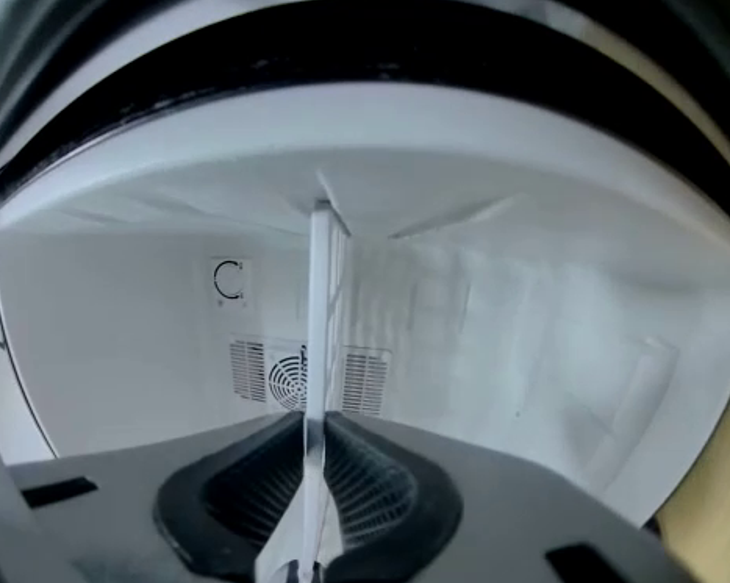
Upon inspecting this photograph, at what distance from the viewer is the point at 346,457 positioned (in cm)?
8.3

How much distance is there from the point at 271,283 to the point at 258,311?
0.120 ft

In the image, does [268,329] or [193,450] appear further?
[268,329]

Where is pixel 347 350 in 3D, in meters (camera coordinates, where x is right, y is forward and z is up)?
(-0.017, 0.250, -0.064)

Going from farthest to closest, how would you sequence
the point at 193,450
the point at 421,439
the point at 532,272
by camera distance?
the point at 532,272 → the point at 421,439 → the point at 193,450

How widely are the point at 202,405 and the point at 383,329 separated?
25.1cm

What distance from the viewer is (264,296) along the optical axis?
0.238 m

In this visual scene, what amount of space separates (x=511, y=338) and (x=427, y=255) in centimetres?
12.4

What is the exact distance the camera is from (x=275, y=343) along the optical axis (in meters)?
0.247

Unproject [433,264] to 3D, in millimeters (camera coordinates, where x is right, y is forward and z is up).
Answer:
(69, 238, 26)

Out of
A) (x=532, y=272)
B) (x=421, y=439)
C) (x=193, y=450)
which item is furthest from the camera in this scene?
(x=532, y=272)

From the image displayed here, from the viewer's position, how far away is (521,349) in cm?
23.0

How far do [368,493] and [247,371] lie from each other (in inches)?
9.16

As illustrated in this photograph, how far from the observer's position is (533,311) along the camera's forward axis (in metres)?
0.222

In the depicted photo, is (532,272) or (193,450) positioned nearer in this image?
(193,450)

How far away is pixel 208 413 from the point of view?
0.248 meters

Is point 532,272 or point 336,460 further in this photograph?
point 532,272

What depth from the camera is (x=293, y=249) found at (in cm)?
22.7

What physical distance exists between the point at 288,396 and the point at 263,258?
0.542 feet

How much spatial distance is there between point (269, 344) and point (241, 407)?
4.15 inches

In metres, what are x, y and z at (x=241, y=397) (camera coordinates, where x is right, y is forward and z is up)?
(-0.152, 0.259, -0.138)

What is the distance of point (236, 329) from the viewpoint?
24.5cm

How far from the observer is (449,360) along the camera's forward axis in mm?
255
